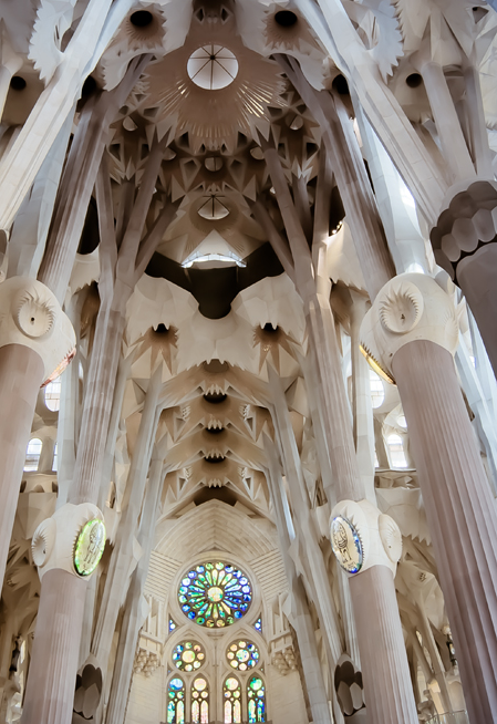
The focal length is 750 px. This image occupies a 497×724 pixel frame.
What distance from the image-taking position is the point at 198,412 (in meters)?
20.3

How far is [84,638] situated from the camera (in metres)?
13.0

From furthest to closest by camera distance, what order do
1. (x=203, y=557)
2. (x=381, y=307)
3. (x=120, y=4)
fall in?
(x=203, y=557)
(x=120, y=4)
(x=381, y=307)

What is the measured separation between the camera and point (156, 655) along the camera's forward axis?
21.2 m

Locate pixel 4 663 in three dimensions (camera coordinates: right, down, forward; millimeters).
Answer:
(-5637, 6962, 17613)

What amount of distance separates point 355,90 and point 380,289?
103 inches

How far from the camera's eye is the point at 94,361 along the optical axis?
13.1 meters

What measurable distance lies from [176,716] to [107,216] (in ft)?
46.0

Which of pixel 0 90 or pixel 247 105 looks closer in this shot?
pixel 0 90

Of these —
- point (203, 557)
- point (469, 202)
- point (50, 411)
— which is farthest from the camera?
point (203, 557)

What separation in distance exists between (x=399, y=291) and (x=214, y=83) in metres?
8.53

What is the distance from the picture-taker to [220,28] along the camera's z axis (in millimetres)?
13757

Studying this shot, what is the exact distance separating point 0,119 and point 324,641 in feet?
37.7

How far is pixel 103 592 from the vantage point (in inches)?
552

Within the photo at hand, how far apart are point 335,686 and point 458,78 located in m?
10.2

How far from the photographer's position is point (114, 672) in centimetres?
1558

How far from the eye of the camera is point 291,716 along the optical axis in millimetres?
20133

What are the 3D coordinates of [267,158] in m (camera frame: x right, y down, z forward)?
(0.39, -4.23, 15.53)

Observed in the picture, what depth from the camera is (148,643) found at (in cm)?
2117

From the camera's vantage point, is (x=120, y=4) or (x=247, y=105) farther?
(x=247, y=105)

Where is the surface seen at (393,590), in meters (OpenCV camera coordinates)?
(1.92, 3.03, 10.31)

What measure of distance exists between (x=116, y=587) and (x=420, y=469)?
8359 millimetres

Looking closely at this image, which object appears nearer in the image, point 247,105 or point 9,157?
point 9,157
